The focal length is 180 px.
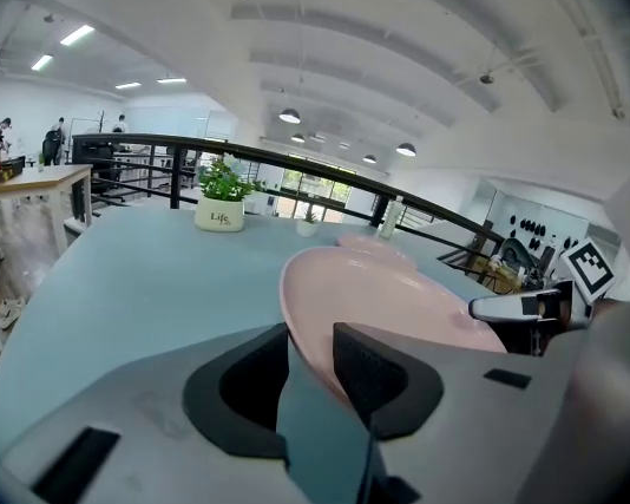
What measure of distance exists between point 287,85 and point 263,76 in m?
0.707

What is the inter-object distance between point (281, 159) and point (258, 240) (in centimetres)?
71.7

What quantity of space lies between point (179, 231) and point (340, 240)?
1.382ft

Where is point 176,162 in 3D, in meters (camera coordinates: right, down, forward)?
(-0.927, -0.588, 0.916)

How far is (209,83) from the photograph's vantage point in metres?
2.214

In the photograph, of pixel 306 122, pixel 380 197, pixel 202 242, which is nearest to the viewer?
pixel 202 242

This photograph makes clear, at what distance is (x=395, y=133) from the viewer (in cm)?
484.7

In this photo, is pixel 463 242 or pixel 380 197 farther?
pixel 463 242

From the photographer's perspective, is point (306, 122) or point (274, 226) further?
point (306, 122)

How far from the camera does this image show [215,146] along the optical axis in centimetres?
88.1

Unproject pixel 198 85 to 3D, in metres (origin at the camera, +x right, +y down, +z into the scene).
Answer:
(-2.105, -2.999, 2.080)

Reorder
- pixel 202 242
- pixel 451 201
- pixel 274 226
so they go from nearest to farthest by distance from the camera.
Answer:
pixel 202 242
pixel 274 226
pixel 451 201

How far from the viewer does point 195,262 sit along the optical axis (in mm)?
271

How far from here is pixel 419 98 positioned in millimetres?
3039

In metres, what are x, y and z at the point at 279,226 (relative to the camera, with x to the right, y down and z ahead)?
(-0.116, -0.083, 0.561)

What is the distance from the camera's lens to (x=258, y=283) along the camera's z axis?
11.01 inches

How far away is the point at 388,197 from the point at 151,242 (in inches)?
46.02

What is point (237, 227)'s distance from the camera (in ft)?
1.386

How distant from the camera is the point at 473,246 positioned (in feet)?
9.287

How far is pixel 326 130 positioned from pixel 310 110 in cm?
89.5

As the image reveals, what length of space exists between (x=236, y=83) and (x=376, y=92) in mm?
3390

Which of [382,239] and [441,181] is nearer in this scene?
[382,239]

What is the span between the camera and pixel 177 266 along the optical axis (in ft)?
0.809
